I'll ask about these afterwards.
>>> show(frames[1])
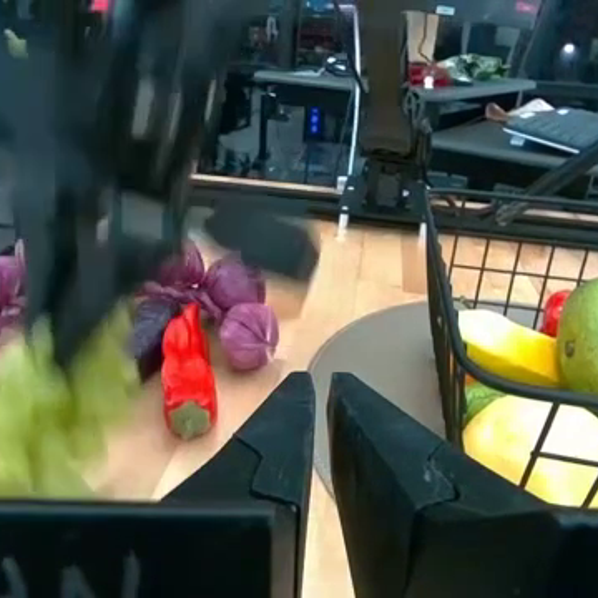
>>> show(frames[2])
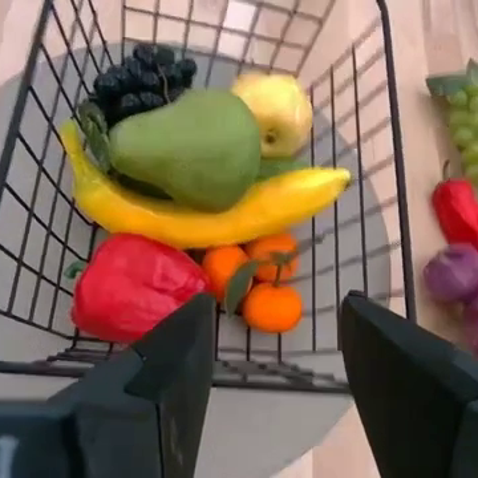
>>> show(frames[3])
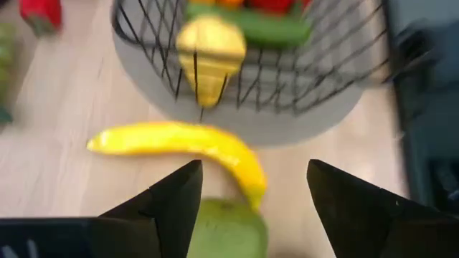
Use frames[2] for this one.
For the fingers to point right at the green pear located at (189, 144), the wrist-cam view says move up.
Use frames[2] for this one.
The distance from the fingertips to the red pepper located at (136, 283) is 16.4 cm.
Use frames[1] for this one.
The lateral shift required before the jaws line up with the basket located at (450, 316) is 8.2 cm right.
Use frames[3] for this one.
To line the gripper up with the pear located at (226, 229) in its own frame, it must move 9.0 cm down.
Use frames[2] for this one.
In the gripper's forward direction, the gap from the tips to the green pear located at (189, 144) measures 15.9 cm.
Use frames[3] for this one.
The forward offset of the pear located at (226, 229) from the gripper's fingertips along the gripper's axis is 5.8 cm.
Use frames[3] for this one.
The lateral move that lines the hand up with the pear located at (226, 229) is 1.5 cm left.
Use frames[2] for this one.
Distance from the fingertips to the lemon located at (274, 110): 24.7 cm.
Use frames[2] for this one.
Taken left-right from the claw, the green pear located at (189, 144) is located 3.9 cm left.
